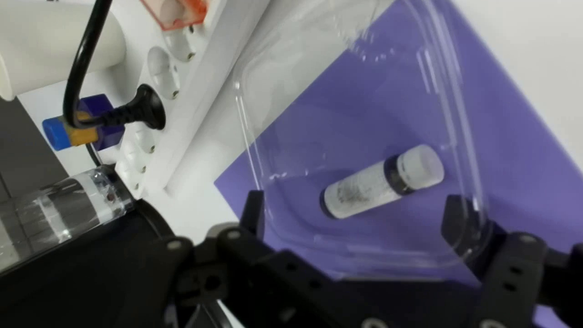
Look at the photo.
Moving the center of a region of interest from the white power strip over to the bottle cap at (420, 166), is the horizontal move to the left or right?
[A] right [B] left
A
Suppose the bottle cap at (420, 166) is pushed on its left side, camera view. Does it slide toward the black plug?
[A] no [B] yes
A
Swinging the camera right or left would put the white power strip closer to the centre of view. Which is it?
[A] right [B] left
B
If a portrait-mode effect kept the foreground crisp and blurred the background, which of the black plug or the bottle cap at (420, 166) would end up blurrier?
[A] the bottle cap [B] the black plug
B
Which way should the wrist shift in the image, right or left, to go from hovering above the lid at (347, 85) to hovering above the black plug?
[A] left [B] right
A
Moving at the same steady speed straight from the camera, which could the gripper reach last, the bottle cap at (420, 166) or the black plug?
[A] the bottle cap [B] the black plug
B
